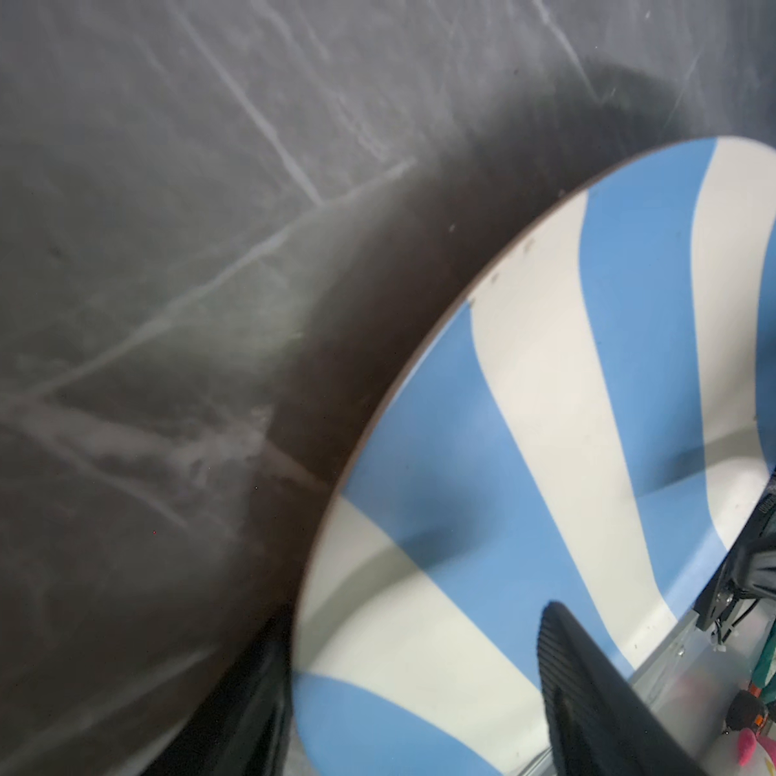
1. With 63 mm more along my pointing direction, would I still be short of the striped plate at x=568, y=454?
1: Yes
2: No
2
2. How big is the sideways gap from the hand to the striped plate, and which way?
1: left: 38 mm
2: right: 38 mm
2
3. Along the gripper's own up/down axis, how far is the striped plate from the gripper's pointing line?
up: 20 mm
